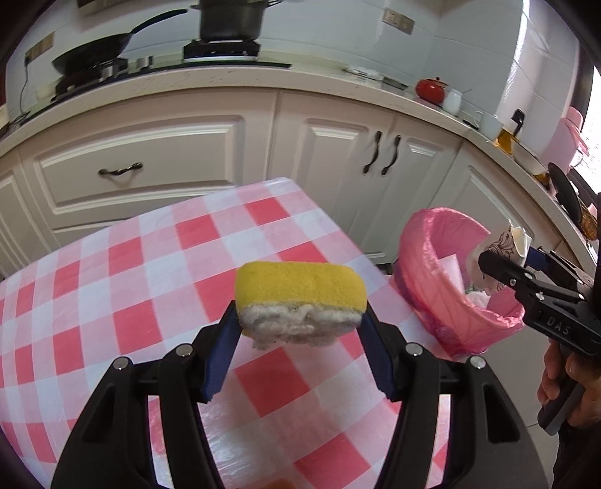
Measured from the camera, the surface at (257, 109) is 0.410 m away.
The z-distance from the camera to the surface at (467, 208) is 0.597 m.
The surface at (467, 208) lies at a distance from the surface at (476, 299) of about 0.438 m.
